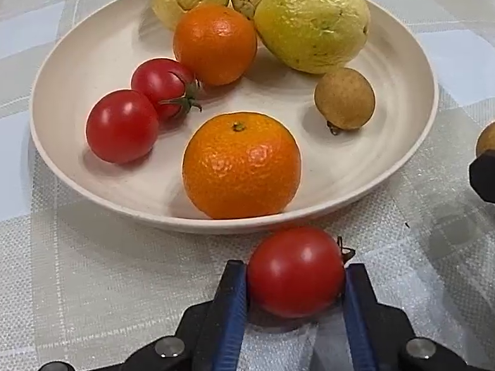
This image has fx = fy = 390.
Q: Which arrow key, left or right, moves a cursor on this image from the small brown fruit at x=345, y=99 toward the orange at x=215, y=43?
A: left
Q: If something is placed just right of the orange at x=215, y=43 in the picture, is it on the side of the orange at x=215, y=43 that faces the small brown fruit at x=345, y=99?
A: yes
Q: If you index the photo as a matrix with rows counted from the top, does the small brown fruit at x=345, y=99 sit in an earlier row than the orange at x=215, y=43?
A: no
